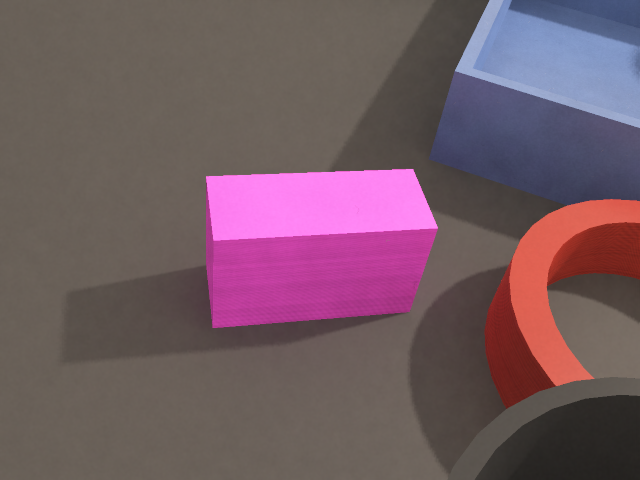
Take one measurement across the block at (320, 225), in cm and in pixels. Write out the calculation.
Physical size ≈ 4.3 cm
Edge pixels: (319, 172), (324, 318)
Size in the image = √((324 − 319)² + (318 − 172)²) = 146 px
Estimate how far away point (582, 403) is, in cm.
9.9
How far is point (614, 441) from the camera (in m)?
0.107
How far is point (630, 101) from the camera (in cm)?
30.3
